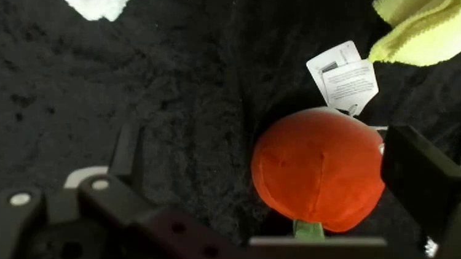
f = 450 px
the round red-orange plush toy how wide
In centimeters, please.
7.6

Report the depth value at the round red-orange plush toy. In centimeters, please.
25.7

